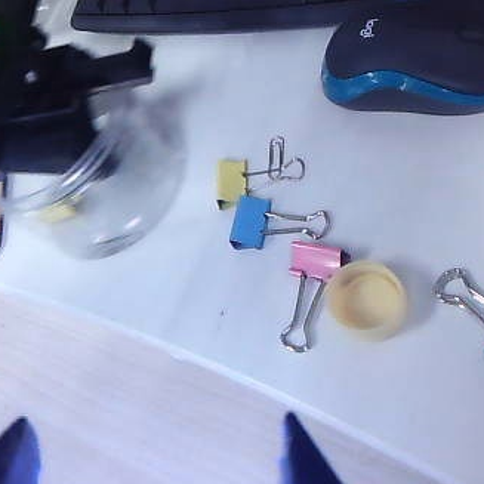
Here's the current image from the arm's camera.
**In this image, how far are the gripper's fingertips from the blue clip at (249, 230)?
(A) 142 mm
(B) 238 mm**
(B) 238 mm

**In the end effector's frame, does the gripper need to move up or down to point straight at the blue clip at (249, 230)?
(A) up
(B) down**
(B) down

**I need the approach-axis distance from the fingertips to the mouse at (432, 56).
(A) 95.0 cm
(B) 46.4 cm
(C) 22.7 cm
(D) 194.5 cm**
(C) 22.7 cm

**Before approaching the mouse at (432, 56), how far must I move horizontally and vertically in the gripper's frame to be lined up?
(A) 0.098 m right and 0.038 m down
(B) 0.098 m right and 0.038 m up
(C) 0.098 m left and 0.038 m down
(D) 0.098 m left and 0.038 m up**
(A) 0.098 m right and 0.038 m down

